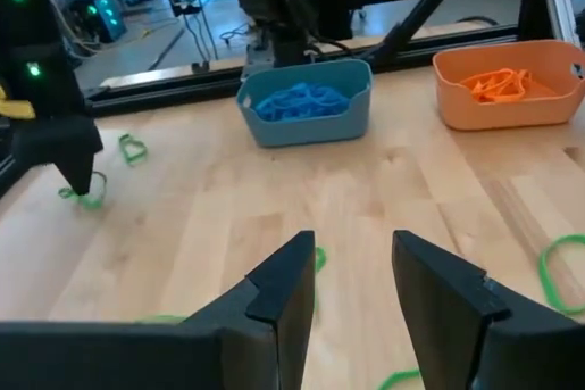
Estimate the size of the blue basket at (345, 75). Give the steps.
True span ≈ 14.3 cm
Edges: (241, 110), (369, 97)
Span in pixels = √((369 - 241)² + (110 - 97)²) = 129 px
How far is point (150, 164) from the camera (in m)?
0.453
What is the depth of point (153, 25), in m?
4.522
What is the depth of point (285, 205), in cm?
35.8
